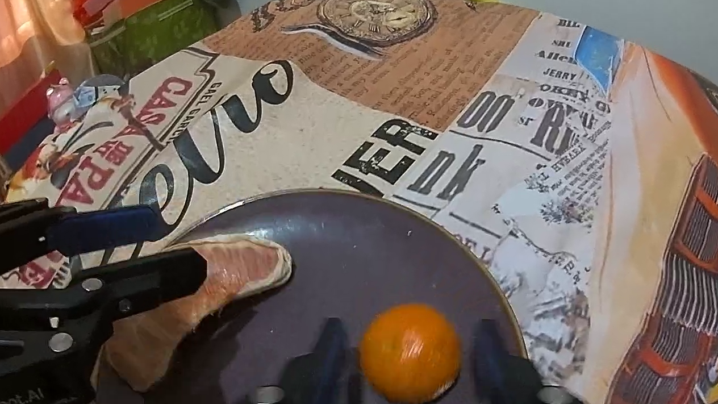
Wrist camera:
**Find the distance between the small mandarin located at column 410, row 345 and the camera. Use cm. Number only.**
11.5

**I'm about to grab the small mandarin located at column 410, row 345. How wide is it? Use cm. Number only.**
3.5

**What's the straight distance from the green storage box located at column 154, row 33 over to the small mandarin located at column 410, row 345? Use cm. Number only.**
143.5

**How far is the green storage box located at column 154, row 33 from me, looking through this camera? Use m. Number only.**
0.859

